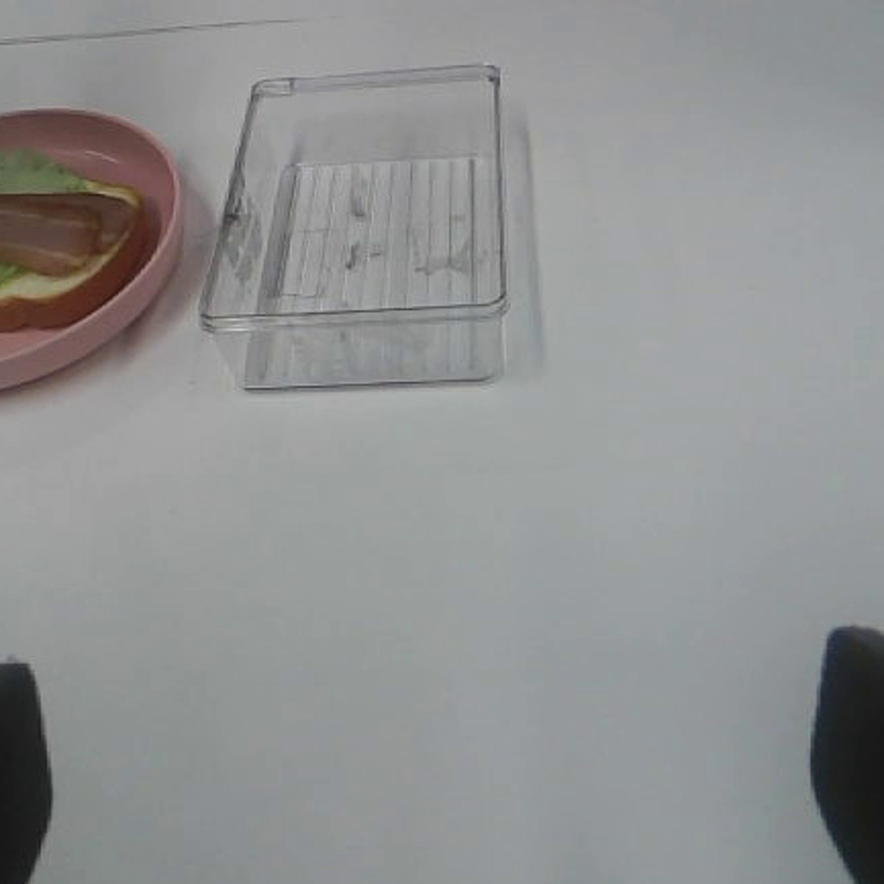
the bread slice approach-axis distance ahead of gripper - 38.1 centimetres
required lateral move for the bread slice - Left
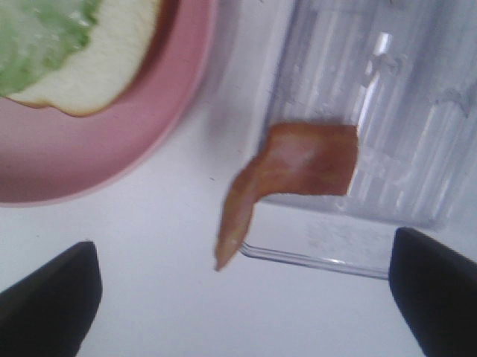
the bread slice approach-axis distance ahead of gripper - 8.3 centimetres
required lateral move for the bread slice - Left
